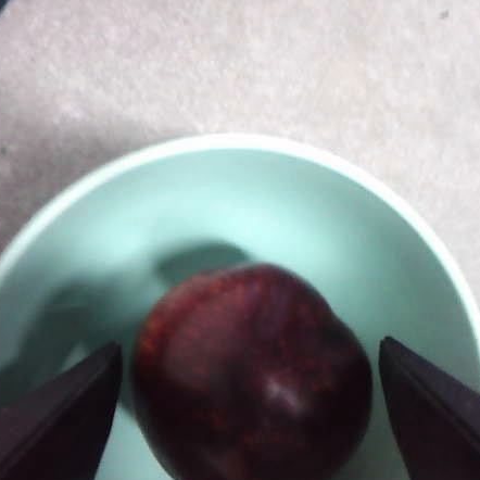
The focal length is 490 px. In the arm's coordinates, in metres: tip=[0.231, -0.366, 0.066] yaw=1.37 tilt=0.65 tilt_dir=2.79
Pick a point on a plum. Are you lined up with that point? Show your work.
Plum: at (253, 379)
Going straight down, the gripper lands at: (256, 353)
Gap right in the image: about -0.003 m
Gap up in the image: about -0.006 m
Image right, in the arm's axes = (cos(yaw), sin(yaw)) = (cos(1.37), sin(1.37)) = (0.199, 0.980)
Image up, in the arm's axes = (-sin(yaw), cos(yaw)) = (-0.980, 0.199)
Move = gap right * image right + gap up * image up = -0.003 * (0.199, 0.980) + (-0.006) * (-0.980, 0.199) = (0.005, -0.004) m
Target = tip + move = (0.231, -0.366) + (0.005, -0.004) = (0.236, -0.370) m
Length of the move = sqrt(0.005^2 + (-0.004)^2) = 0.006 m
Lined up (within 0.02 m)? 0.006 < 0.02, so yes
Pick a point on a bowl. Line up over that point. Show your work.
Bowl: at (222, 206)
Going straight down, the gripper lands at: (256, 353)
Gap right in the image: about -0.008 m
Gap up in the image: about 0.045 m
Image right, in the arm's axes = (cos(yaw), sin(yaw)) = (cos(1.37), sin(1.37)) = (0.199, 0.980)
Image up, in the arm's axes = (-sin(yaw), cos(yaw)) = (-0.980, 0.199)
Move = gap right * image right + gap up * image up = -0.008 * (0.199, 0.980) + 0.045 * (-0.980, 0.199) = (-0.046, 0.001) m
Target = tip + move = (0.231, -0.366) + (-0.046, 0.001) = (0.185, -0.365) m
Length of the move = sqrt((-0.046)^2 + 0.001^2) = 0.046 m
Lined up before moving (within 0.02 m)? 0.046 >= 0.02, so no
